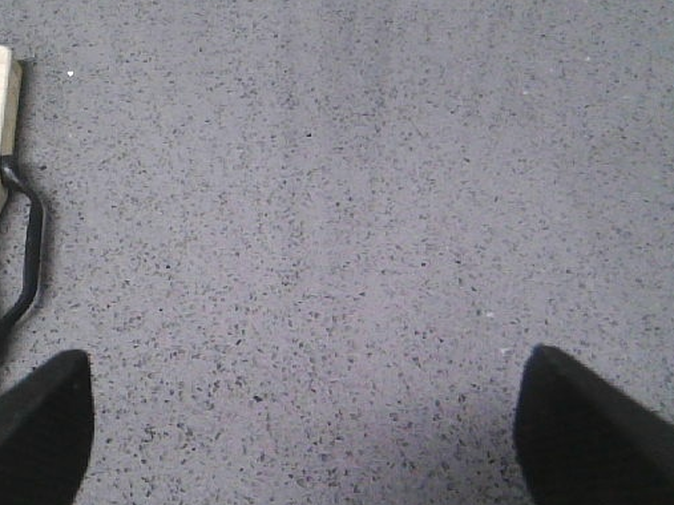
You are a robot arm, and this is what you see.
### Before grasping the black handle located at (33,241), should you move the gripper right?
no

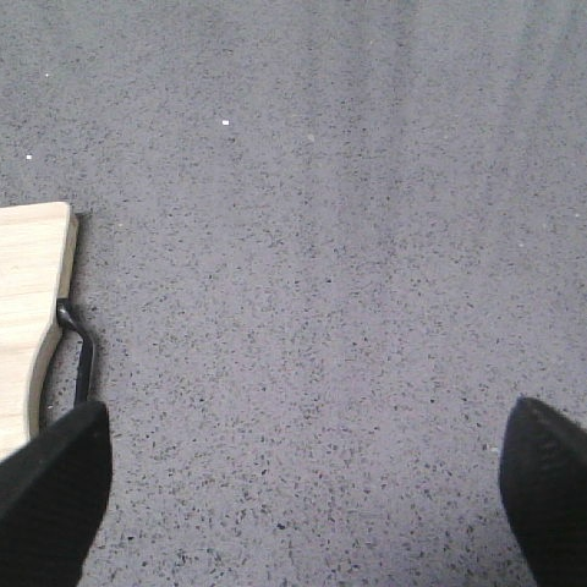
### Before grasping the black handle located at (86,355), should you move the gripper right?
no

